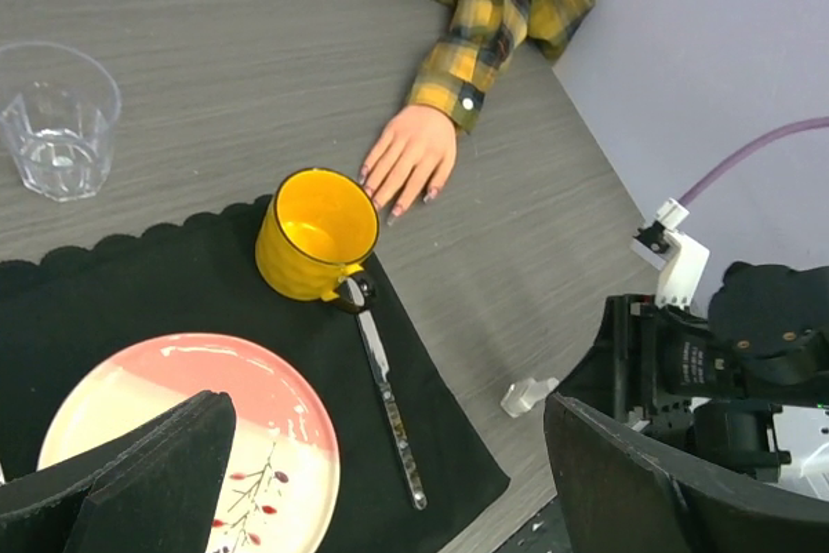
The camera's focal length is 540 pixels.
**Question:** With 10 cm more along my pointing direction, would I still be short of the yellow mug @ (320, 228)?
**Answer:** Yes.

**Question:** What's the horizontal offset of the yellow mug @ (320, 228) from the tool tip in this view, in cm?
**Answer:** Left: 6.7 cm.

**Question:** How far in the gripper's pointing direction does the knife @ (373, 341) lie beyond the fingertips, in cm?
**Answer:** 23.1 cm.

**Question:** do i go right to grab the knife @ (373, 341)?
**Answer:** No.

